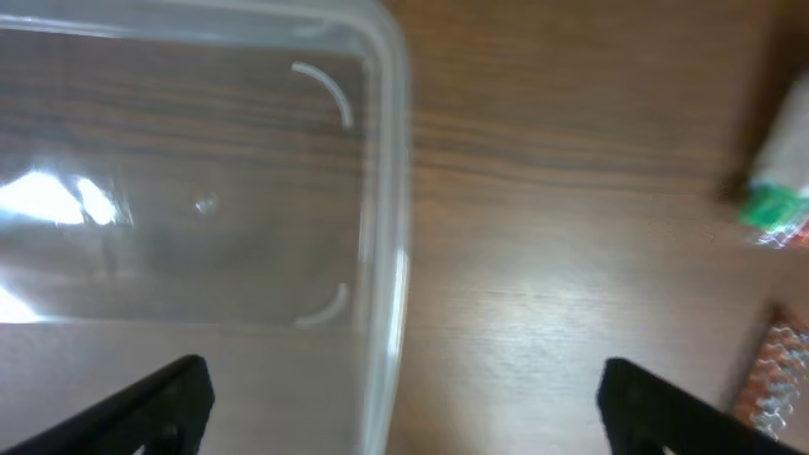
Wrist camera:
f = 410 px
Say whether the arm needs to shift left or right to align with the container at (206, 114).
left

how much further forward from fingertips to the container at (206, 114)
0.139 meters

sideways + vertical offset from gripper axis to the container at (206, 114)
0.099 meters to the left; 0.037 meters up

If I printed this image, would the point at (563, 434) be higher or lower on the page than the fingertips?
lower

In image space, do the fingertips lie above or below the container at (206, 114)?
below

